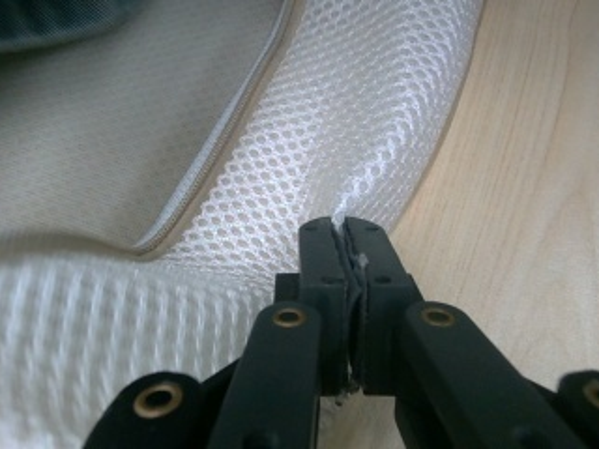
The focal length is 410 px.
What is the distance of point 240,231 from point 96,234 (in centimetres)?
3.8

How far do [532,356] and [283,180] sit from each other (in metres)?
0.080

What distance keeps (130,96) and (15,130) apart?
0.115ft

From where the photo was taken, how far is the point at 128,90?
0.416 ft

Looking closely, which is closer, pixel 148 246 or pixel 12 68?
pixel 148 246

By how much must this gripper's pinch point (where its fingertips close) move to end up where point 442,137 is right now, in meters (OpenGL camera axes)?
(0.031, 0.033, -0.005)

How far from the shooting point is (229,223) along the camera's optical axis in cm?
10.0

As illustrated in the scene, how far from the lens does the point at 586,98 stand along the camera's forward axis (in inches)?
5.22

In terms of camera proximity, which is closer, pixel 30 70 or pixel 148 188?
pixel 148 188

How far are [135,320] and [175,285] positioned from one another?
0.038 feet

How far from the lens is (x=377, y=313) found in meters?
0.074

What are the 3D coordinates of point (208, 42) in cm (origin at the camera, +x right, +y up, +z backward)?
(-2.9, 5.9, -13.2)

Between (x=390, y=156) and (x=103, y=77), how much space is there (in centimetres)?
9.5

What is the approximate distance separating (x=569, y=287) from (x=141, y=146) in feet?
0.417

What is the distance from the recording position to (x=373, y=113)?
106 millimetres

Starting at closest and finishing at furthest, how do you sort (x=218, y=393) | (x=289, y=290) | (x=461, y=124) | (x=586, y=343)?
(x=218, y=393), (x=289, y=290), (x=586, y=343), (x=461, y=124)

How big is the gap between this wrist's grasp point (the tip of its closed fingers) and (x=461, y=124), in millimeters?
59

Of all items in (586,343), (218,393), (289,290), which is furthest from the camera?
(586,343)

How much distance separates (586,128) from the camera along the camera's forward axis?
0.422ft

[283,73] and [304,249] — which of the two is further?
[283,73]

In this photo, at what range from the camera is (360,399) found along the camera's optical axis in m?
0.086

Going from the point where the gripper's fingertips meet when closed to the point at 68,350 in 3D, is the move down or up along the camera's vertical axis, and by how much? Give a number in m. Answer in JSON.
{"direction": "down", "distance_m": 0.021}

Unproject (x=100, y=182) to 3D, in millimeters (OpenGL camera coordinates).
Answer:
(-54, 12, -111)

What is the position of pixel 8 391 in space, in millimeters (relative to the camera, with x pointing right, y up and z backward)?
(-64, -37, -89)

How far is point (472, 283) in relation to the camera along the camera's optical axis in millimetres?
112

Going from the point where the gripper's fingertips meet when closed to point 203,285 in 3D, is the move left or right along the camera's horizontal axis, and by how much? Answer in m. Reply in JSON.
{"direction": "left", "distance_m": 0.034}

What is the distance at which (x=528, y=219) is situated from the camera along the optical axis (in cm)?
11.9
